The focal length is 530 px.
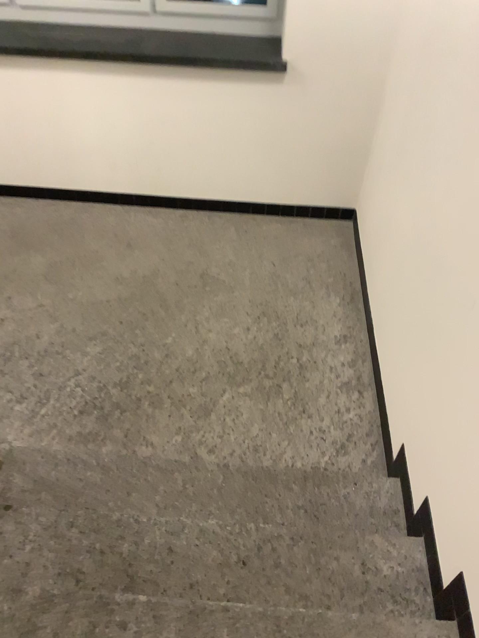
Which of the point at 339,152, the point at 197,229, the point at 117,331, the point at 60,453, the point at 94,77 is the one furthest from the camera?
the point at 197,229

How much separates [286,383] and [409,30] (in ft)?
5.67

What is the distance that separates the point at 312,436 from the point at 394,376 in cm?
45

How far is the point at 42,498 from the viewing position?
1938mm

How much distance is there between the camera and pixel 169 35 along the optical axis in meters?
3.05

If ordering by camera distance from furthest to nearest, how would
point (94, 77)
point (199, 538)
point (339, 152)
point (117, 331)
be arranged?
point (339, 152)
point (94, 77)
point (117, 331)
point (199, 538)

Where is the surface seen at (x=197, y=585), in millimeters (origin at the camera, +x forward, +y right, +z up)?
(1565, -123, -812)

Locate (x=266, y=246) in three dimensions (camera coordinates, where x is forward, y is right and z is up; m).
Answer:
(3.34, 0.18, 0.42)

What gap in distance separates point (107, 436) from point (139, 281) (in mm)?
1053

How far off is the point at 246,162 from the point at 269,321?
1077 mm

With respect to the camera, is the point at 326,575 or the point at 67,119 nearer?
the point at 326,575

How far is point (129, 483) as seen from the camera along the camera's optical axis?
203 cm

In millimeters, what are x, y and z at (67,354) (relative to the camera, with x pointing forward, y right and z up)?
(2693, -874, -213)

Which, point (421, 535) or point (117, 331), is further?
point (117, 331)

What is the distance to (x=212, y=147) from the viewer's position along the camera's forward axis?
10.6 feet

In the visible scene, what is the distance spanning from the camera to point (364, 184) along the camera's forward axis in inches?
127

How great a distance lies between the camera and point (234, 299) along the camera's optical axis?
119 inches

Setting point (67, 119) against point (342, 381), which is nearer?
point (342, 381)

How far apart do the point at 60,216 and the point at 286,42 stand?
1795 millimetres

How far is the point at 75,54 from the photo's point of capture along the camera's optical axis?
296 cm

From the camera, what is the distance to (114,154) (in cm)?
333

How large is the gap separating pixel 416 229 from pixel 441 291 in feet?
1.32

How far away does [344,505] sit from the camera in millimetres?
1992
